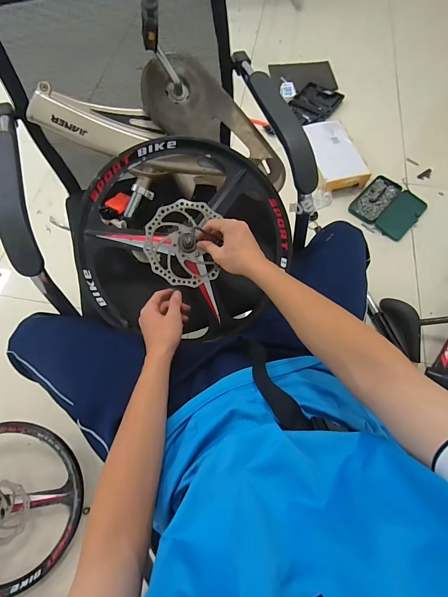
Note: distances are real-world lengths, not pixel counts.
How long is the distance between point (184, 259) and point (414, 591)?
0.484 metres

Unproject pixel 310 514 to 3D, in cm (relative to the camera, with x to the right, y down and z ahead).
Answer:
(7.3, 18.3, 26.3)

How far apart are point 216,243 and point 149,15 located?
0.358 meters

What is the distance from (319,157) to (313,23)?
4.465 feet

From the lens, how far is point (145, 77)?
595 mm

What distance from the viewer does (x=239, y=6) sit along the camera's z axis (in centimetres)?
204.5

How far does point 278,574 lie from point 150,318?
0.366 metres

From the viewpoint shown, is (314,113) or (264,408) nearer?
(264,408)

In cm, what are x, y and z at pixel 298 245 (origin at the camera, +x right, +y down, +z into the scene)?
(16.3, -11.5, 67.6)

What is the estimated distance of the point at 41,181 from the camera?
4.315ft

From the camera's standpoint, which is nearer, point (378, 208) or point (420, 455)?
point (420, 455)

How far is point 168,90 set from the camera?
60.5cm

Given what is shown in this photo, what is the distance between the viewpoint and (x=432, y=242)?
1.207m

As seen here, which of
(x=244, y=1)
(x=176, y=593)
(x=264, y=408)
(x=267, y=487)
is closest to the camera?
(x=176, y=593)

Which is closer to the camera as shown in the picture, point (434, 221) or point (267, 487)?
point (267, 487)

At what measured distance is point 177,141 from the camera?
23.18 inches

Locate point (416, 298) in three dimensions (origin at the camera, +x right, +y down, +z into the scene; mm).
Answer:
(695, -1, 1120)

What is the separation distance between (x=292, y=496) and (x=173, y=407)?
0.750 feet

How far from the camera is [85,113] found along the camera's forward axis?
59.9 cm

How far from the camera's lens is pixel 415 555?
0.654ft

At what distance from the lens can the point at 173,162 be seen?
2.042 ft

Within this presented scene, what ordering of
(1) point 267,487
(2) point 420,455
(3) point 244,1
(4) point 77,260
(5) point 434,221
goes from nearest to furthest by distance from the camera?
(2) point 420,455 < (1) point 267,487 < (4) point 77,260 < (5) point 434,221 < (3) point 244,1

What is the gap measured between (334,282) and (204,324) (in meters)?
0.271
